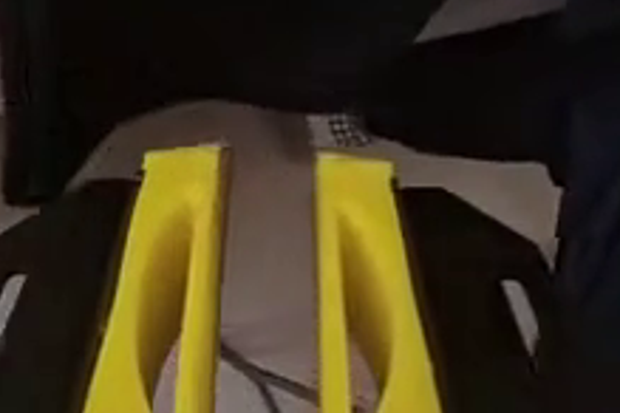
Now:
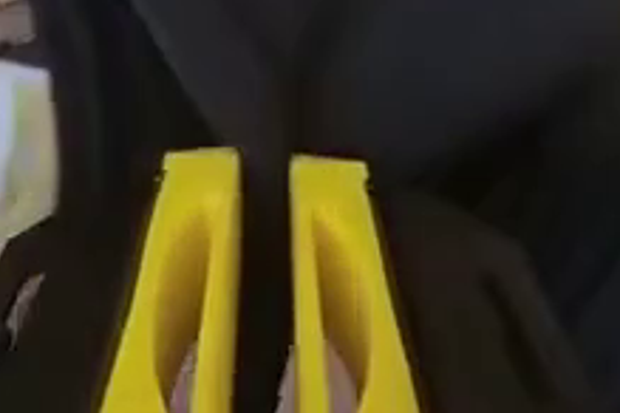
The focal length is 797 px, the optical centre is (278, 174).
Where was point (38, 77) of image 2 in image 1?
out of view
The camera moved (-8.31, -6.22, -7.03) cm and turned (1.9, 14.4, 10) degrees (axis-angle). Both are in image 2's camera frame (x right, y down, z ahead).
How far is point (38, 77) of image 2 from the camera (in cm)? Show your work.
In image 1: out of view, so can't triangulate
Depth by eye ≈ 24.7 cm
